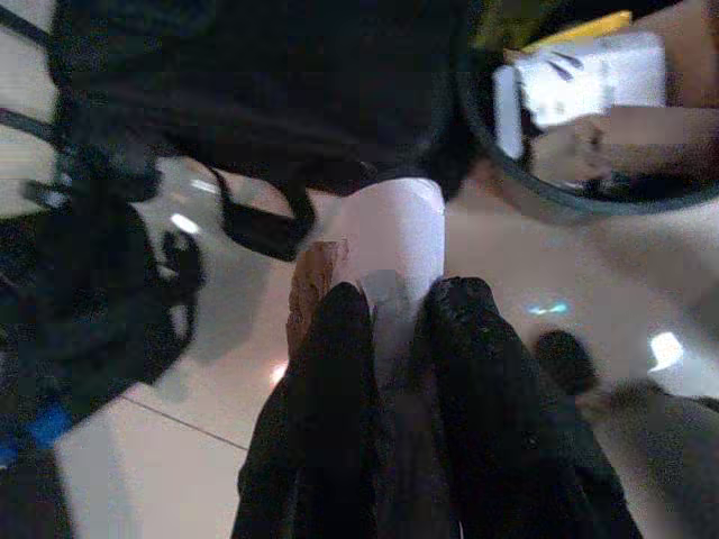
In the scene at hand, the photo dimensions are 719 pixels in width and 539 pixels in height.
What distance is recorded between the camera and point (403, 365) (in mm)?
82

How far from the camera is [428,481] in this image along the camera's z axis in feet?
0.22

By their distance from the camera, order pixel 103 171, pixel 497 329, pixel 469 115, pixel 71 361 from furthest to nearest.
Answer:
pixel 103 171
pixel 71 361
pixel 469 115
pixel 497 329

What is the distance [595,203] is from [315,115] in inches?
9.92

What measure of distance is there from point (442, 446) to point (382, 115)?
0.37 meters

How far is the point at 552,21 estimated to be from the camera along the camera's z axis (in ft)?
1.53

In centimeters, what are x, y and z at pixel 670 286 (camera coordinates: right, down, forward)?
(36.3, 2.3, 53.9)

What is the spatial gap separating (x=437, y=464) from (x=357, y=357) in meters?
0.02

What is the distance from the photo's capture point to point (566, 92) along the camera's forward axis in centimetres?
41.0

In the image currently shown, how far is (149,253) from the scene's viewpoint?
0.65m

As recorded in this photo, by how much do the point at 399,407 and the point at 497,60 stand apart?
45.7 centimetres

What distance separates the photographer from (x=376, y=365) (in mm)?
82

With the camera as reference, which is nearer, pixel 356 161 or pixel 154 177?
pixel 356 161

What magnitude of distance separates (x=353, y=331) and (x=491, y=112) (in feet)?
1.33

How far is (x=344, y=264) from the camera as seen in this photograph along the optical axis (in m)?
0.11

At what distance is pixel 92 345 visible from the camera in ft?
1.64

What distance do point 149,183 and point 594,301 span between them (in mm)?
628

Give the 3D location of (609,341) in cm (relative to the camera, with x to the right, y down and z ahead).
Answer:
(29.9, 9.1, 55.3)

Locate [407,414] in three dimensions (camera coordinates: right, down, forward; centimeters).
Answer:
(0.7, 2.4, 7.5)

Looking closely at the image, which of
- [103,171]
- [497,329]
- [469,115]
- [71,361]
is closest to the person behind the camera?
[497,329]

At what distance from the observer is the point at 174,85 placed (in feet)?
1.46

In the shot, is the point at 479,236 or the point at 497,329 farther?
the point at 479,236

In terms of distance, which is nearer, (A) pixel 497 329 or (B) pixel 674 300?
(A) pixel 497 329
